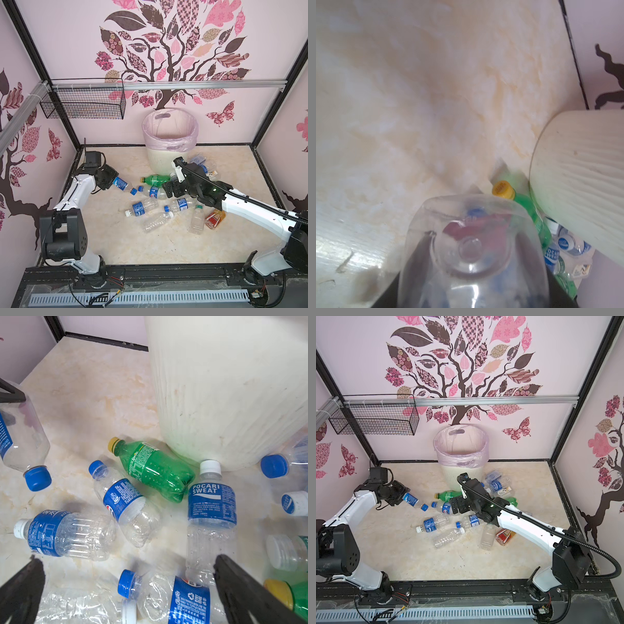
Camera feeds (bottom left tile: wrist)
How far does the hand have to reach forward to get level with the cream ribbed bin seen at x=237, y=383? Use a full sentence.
Moving straight along its axis, the tool tip reaches the level of the cream ribbed bin seen at x=237, y=383 after 0.100 metres.

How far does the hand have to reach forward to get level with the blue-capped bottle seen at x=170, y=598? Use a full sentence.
Moving straight along its axis, the tool tip reaches the level of the blue-capped bottle seen at x=170, y=598 after 0.055 metres.

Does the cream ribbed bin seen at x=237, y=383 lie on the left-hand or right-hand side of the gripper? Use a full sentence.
With the gripper as reference, the cream ribbed bin seen at x=237, y=383 sits to the right.

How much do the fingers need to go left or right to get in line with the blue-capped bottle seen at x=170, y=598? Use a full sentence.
The arm's lateral step to align the jaws with the blue-capped bottle seen at x=170, y=598 is 0.050 metres to the right.

